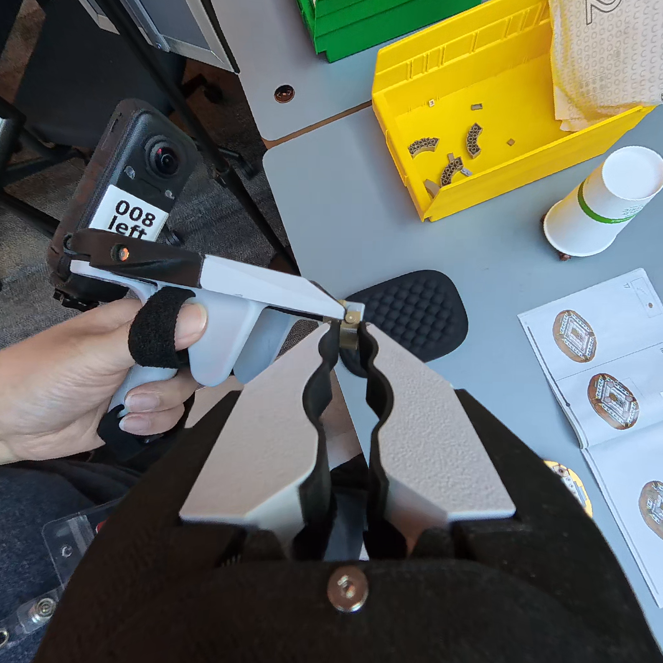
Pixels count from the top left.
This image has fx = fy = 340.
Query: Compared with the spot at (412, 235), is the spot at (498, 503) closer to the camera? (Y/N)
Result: Y
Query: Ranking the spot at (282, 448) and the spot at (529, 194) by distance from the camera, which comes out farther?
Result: spot at (529, 194)
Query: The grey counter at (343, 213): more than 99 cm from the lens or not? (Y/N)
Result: N
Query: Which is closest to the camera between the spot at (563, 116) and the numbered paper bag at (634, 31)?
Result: numbered paper bag at (634, 31)
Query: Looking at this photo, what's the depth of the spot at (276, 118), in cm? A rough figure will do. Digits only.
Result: 60
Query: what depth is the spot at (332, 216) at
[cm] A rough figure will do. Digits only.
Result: 54
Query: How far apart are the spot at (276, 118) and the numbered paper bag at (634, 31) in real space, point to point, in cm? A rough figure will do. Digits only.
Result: 48
